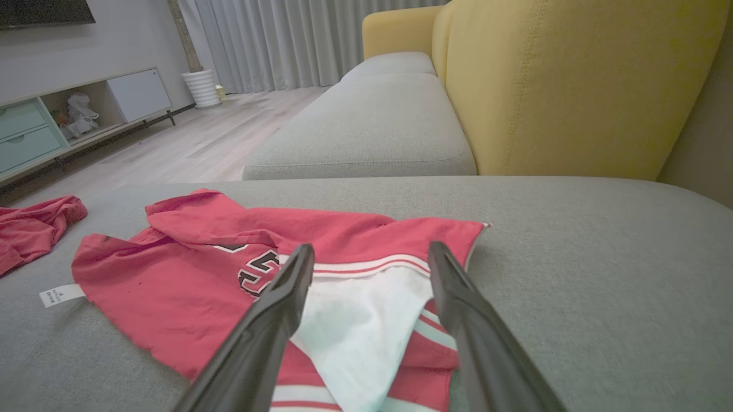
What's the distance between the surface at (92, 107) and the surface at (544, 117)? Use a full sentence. The segment joining the surface at (92, 107) and the surface at (544, 117) has a length of 302.9 centimeters.
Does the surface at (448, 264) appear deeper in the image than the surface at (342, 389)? No.
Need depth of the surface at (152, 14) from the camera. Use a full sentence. The surface at (152, 14) has a depth from the camera of 269.3 centimeters.
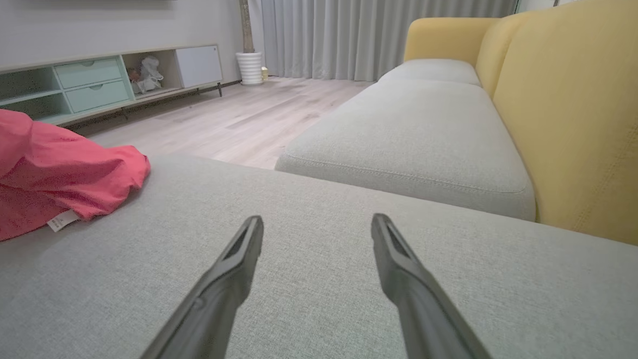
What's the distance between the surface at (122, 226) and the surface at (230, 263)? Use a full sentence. The segment joining the surface at (122, 226) and the surface at (230, 263) has a length of 33.4 centimeters.
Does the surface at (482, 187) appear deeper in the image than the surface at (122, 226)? Yes.
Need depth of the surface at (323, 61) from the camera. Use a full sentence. The surface at (323, 61) has a depth from the camera of 385.7 centimeters.
